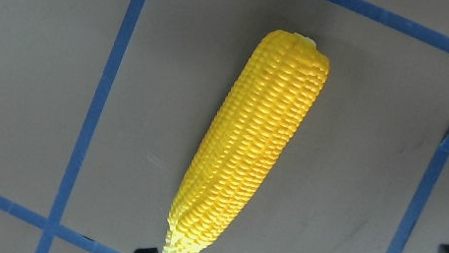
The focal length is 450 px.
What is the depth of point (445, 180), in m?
0.317
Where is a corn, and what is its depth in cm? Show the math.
Location: (279, 84)
Edges: (205, 134), (266, 172)
Size in pixels = sqrt((266 - 205)**2 + (172 - 134)**2) = 72 px
Actual size ~ 4.6 cm
Depth = focal length * actual size / size in pixels = 450 * 4.6 / 72 = 28.8 cm
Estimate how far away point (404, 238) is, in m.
0.323
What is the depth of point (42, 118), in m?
0.336
